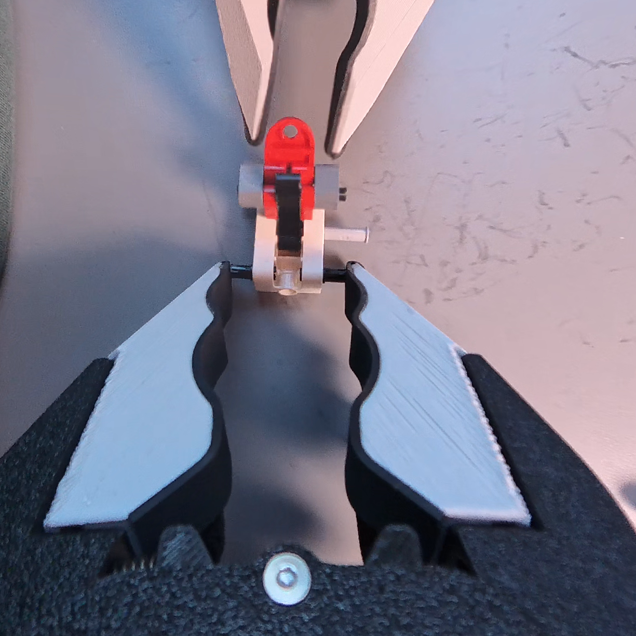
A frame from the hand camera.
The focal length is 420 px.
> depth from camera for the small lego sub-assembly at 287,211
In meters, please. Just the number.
0.13
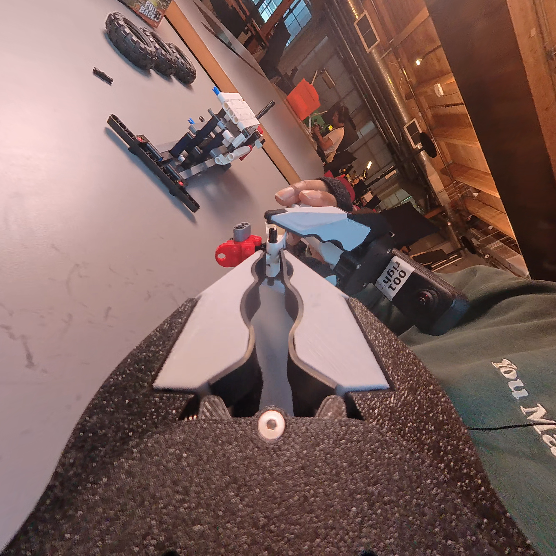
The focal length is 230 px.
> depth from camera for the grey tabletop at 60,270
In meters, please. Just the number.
0.13
